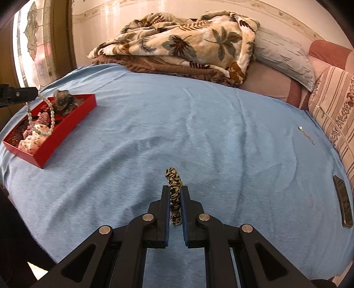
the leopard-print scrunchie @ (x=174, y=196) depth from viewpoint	11.6 centimetres
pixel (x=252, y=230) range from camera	6.2 centimetres
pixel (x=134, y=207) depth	15.1 centimetres
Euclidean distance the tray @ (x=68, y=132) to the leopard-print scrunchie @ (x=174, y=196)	27.8 centimetres
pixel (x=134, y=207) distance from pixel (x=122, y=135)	14.6 centimetres
